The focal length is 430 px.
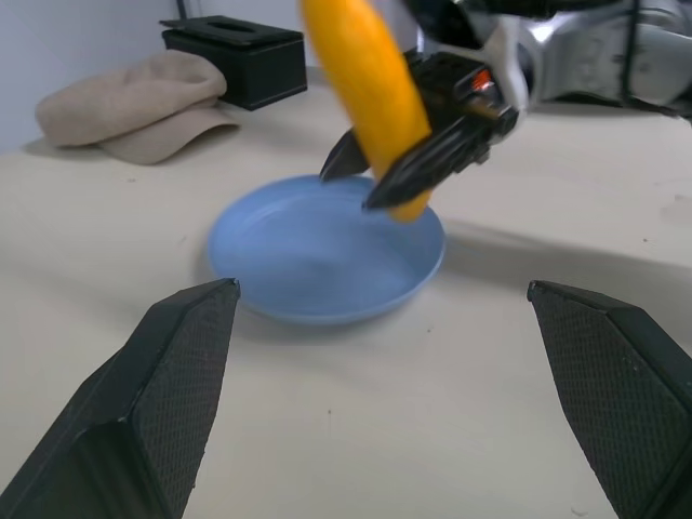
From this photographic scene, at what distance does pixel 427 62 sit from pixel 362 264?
0.152 metres

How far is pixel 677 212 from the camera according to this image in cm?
39.8

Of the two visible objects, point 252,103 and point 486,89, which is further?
point 252,103

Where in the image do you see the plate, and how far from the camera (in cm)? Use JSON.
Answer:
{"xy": [282, 254], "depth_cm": 35.0}

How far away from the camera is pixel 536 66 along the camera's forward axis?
248mm

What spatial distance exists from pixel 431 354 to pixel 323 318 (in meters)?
0.073

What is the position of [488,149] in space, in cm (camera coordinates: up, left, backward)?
(6.3, -7.9, -24.0)

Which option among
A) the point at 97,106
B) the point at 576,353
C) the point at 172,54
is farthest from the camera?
the point at 172,54

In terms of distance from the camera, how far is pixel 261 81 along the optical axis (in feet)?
2.024

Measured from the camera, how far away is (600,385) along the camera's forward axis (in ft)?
0.250

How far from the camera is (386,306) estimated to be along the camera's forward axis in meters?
0.284

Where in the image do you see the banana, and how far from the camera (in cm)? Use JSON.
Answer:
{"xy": [373, 97], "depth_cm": 20.9}

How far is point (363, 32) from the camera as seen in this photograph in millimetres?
195

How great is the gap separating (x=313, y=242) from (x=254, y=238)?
51 millimetres

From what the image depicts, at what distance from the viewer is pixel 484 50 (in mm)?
239

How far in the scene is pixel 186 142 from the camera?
496mm

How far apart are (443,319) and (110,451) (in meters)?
0.259

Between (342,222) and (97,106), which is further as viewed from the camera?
(97,106)

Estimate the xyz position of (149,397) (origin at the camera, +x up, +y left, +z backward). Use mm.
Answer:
(-19, 28, -60)
